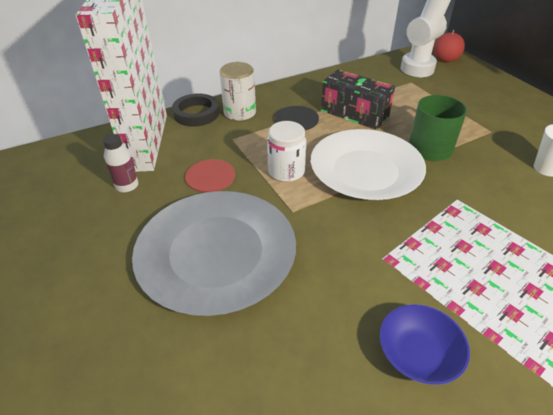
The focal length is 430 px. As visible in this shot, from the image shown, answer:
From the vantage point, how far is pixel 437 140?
832 mm

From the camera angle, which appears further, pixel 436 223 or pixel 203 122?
pixel 203 122

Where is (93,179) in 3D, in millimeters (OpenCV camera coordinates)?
(-354, -54, 838)

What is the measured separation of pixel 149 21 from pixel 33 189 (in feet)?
1.766

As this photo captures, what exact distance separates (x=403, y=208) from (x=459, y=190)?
12.3 centimetres

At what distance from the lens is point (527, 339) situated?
0.586 meters

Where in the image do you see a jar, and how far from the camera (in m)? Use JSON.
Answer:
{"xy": [286, 151], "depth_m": 0.767}

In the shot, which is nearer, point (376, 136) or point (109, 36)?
point (109, 36)

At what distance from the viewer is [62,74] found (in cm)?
108.3

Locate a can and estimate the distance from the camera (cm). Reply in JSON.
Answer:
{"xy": [238, 90], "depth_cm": 92.4}

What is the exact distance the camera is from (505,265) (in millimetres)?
677

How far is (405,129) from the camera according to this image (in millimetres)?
945

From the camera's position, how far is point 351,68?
3.803 feet

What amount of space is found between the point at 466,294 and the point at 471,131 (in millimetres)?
443

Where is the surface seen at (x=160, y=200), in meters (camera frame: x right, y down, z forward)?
(-0.213, -0.013, 0.794)

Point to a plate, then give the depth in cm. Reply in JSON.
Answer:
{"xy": [213, 253], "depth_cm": 69.6}

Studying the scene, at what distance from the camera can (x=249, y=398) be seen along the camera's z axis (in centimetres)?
53.3

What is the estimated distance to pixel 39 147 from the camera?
36.05 inches

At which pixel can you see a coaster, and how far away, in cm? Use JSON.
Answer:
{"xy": [210, 176], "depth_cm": 83.6}

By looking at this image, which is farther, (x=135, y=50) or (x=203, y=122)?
(x=203, y=122)

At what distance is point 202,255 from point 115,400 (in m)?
0.240
